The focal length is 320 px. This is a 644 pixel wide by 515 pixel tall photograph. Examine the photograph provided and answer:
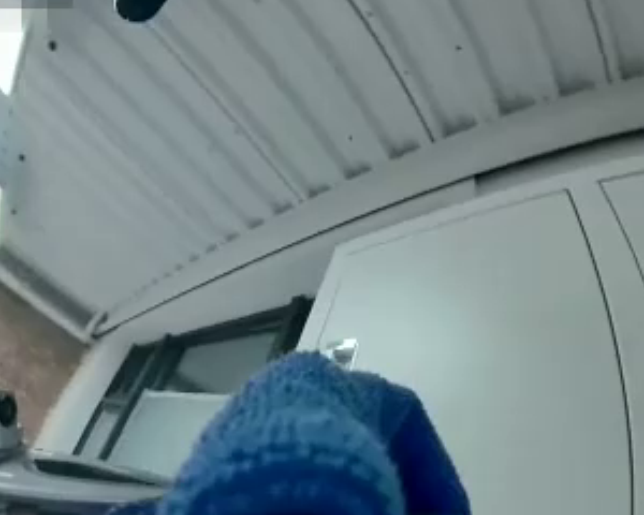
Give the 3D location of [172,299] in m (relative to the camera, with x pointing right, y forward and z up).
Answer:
(-1.162, 2.366, -0.298)

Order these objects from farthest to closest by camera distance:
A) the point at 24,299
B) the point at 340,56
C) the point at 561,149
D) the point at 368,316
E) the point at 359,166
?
1. the point at 24,299
2. the point at 359,166
3. the point at 340,56
4. the point at 561,149
5. the point at 368,316

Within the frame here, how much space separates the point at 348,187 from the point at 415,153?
347mm

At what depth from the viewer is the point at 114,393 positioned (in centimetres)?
292.6

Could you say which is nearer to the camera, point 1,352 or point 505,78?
point 505,78

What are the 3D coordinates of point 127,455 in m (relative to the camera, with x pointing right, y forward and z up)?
(-1.577, 2.022, -1.540)

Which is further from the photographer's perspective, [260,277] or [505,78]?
[260,277]

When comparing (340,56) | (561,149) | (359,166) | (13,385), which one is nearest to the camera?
(561,149)

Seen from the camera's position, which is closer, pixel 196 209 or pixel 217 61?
pixel 217 61

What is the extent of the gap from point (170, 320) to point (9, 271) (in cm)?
265.1

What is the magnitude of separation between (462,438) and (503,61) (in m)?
1.35

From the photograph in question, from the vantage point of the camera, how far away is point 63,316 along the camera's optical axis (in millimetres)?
3492

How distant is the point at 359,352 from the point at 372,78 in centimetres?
126.7

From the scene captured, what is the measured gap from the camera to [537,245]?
0.26 metres

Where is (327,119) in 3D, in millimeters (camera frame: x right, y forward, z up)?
(27, 1431, 613)

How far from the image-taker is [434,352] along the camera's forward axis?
24.2 centimetres

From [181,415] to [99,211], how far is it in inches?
67.81

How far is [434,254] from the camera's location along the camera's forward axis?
1.076ft

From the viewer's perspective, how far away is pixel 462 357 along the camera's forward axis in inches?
8.83

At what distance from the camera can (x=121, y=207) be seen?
7.276ft

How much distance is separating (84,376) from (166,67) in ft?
11.47

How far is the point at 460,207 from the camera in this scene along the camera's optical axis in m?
0.36

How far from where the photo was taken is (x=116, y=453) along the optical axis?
216.1cm
